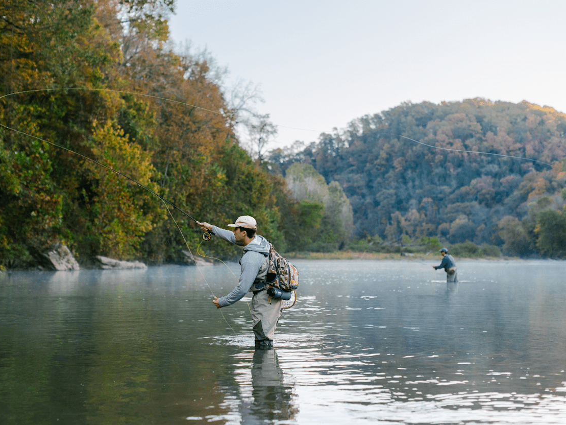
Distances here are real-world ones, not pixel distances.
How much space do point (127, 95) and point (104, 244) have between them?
27.7 feet

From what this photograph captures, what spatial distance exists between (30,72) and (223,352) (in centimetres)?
2407

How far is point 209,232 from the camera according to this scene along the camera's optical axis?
967 cm

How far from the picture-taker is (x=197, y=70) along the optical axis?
180 ft

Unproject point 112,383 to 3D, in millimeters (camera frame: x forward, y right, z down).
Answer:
(6838, -1674, 1676)

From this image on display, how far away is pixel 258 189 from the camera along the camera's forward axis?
5698 cm

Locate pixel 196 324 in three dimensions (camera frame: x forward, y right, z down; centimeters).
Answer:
(1242, -153, 198)

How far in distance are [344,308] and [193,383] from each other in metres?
9.37

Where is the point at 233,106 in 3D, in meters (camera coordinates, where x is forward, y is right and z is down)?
(60.19, -4.26, -9.10)

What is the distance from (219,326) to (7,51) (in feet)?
74.1

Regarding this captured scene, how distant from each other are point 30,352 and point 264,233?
1881 inches

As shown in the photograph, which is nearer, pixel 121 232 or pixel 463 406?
pixel 463 406

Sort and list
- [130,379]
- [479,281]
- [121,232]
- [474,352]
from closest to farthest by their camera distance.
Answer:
[130,379] → [474,352] → [479,281] → [121,232]

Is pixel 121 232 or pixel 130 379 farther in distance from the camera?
pixel 121 232

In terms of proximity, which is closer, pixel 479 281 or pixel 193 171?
pixel 479 281

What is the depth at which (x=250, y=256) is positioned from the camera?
8948mm

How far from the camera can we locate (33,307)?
1500 centimetres

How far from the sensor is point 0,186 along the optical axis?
30761 millimetres

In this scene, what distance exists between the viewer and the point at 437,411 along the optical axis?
584cm

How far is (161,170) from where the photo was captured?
151 feet

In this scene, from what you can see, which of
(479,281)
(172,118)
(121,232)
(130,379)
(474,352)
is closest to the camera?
(130,379)

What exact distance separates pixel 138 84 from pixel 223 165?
1586cm

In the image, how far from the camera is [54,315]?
43.8 ft
